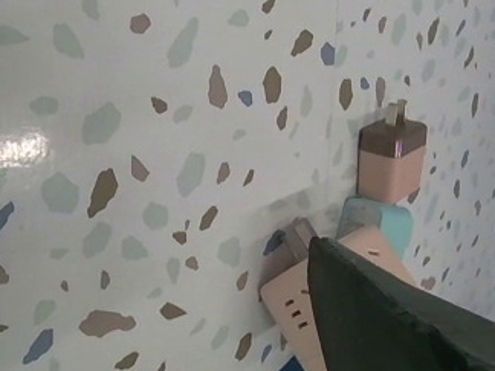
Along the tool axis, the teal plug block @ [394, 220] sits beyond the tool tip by 128 mm.
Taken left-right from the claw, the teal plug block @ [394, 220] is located 150 mm to the right.
